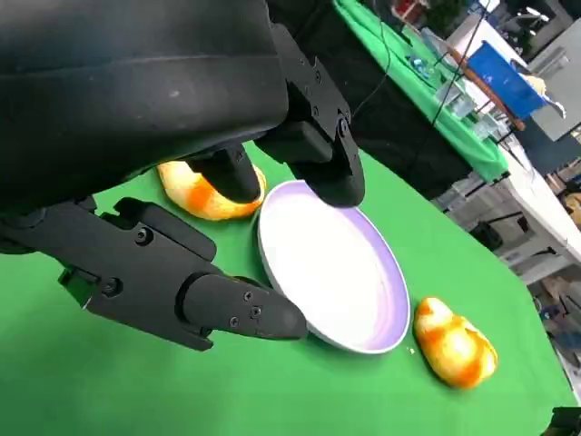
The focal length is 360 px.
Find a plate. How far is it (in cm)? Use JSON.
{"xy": [328, 258], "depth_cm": 38.0}
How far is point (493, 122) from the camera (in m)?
0.950
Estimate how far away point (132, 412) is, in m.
0.193
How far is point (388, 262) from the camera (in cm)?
42.3
